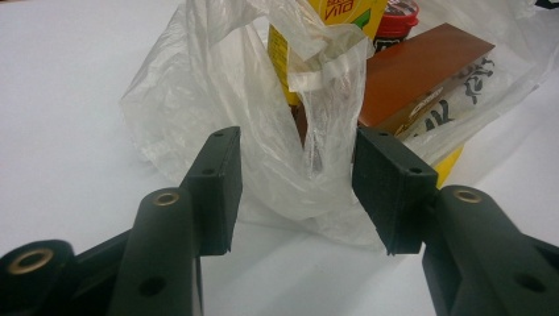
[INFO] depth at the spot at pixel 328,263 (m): 0.156
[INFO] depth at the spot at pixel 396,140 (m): 0.096
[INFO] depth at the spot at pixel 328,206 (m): 0.127
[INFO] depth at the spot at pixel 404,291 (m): 0.151
